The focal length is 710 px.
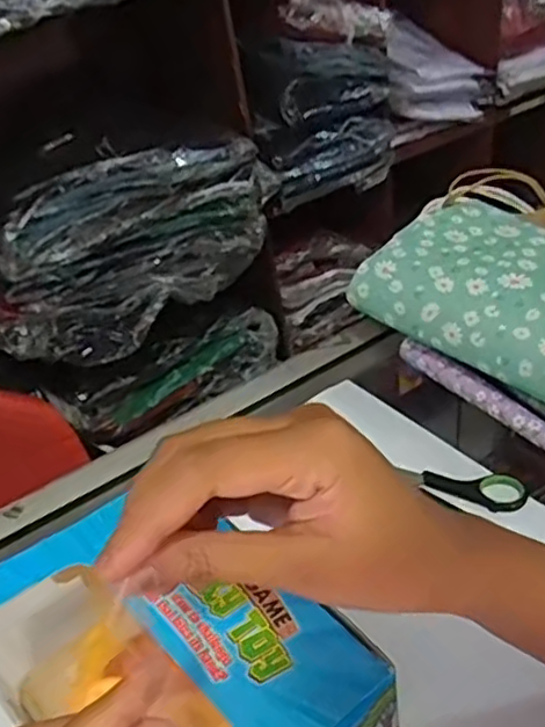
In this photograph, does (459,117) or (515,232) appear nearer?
(515,232)

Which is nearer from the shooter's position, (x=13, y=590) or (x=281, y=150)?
(x=13, y=590)

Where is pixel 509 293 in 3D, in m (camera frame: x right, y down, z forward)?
(0.164, -0.047, 0.488)

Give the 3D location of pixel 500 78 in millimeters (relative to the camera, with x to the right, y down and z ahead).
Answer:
(401, -479, 1299)

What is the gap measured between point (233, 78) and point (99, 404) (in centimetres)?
48.6

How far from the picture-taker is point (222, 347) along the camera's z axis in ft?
3.997

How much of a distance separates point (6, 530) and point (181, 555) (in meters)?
0.337

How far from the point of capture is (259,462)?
0.683 ft

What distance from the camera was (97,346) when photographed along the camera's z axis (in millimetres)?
1041

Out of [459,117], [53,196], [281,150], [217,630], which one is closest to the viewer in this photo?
[217,630]

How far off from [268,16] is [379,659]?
94.1cm

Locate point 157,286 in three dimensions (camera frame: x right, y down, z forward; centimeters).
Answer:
(-14.6, -9.1, 104.5)

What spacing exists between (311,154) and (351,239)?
242 millimetres

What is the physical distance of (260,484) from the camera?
207 mm

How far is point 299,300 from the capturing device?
1309mm

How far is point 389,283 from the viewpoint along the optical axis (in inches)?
21.00

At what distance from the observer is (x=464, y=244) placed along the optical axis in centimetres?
54.4

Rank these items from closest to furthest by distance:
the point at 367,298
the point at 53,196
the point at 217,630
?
1. the point at 217,630
2. the point at 367,298
3. the point at 53,196

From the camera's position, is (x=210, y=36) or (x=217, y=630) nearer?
(x=217, y=630)

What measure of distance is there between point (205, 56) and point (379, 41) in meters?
0.260

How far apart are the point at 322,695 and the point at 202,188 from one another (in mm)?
856

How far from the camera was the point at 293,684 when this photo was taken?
11.05 inches

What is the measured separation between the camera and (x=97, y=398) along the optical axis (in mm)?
1131
